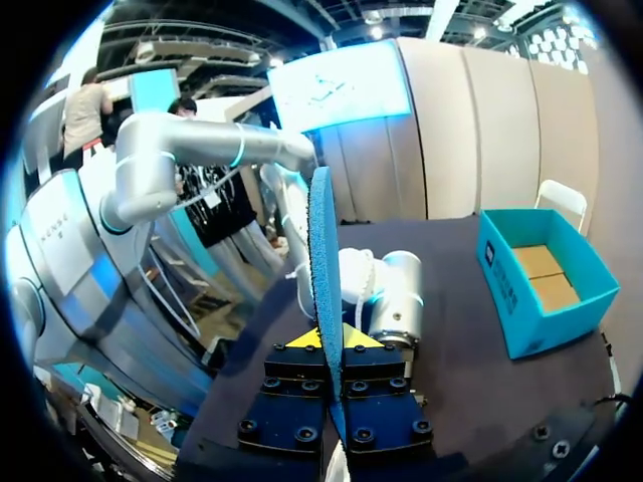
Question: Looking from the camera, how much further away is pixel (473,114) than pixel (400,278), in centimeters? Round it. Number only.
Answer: 95

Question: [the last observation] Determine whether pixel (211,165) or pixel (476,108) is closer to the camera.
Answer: pixel (211,165)

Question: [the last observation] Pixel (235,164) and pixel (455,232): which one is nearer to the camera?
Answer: pixel (235,164)

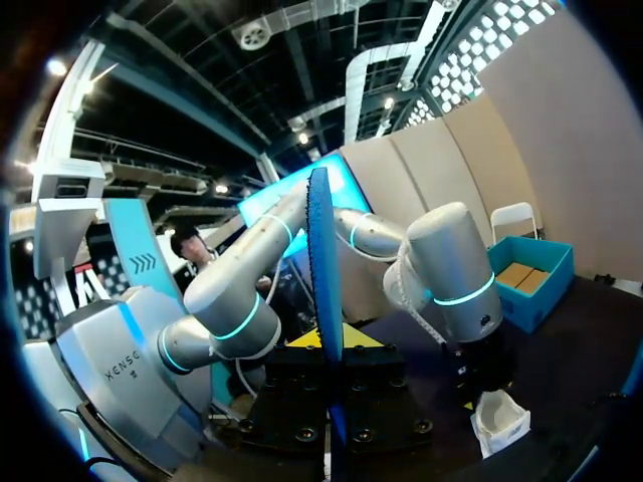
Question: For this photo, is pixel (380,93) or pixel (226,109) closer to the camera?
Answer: pixel (226,109)

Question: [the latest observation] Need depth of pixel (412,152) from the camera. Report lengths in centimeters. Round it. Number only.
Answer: 208

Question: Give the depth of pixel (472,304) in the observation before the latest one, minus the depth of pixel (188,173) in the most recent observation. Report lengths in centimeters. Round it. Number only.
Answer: -376

